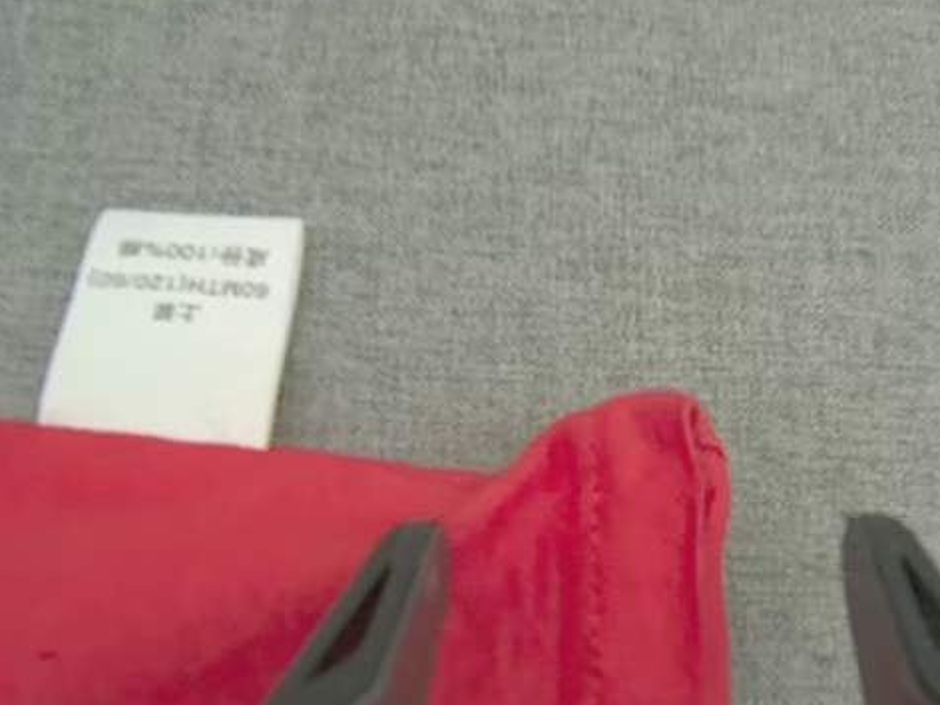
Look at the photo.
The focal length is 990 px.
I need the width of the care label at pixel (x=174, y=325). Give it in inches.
About 1.1in across.
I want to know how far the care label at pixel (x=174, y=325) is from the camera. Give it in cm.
Close to 12.1cm.
